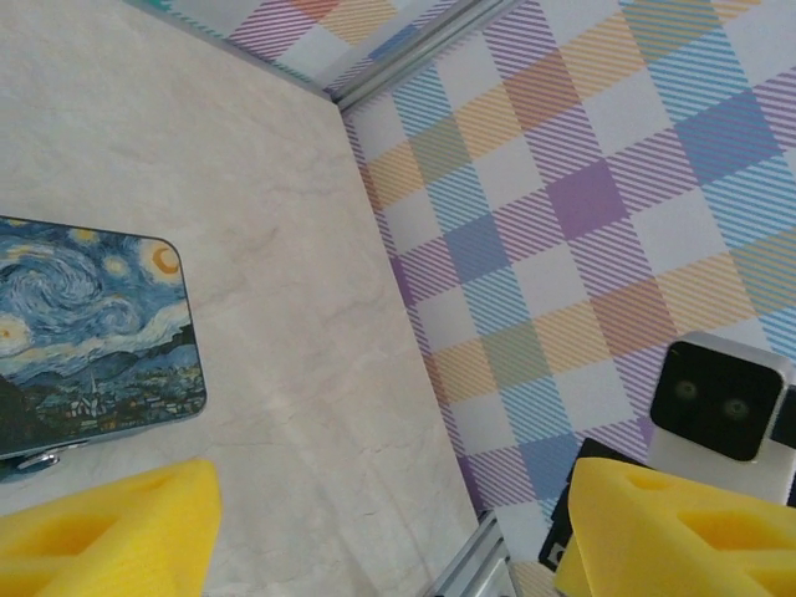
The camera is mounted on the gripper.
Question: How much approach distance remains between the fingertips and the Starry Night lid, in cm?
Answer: 17.4 centimeters

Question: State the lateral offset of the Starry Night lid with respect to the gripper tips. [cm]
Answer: left: 17.0 centimeters

